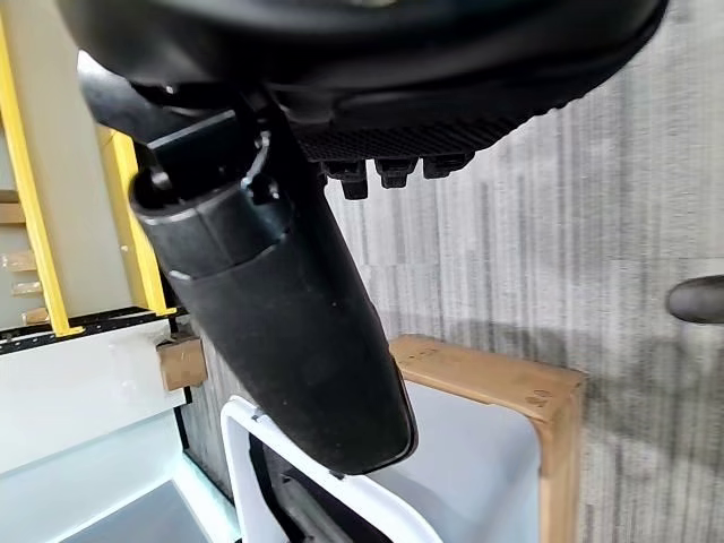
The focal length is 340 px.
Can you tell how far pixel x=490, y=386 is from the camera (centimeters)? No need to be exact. 59 cm
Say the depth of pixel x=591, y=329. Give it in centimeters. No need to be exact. 58 cm
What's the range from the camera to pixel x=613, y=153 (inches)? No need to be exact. 20 in
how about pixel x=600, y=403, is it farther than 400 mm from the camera Yes
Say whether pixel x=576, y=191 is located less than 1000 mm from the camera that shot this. Yes
